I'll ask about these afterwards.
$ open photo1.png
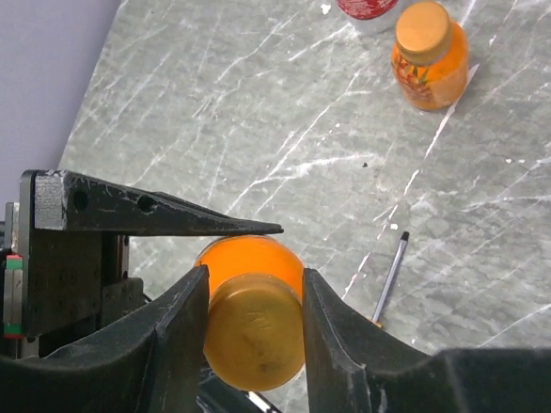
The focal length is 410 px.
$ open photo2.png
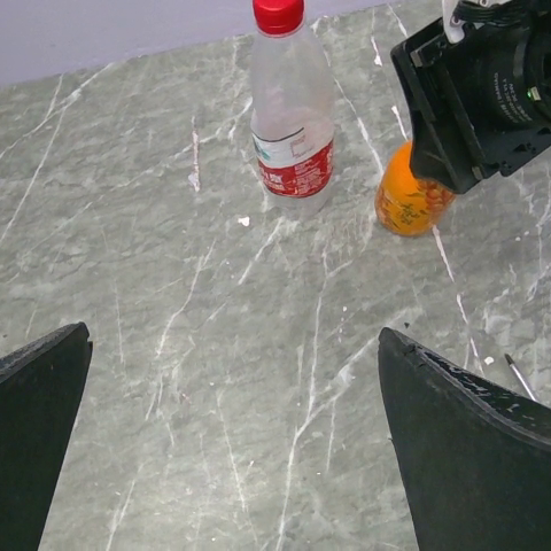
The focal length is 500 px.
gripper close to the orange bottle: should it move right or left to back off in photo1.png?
left
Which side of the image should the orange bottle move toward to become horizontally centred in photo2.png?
left
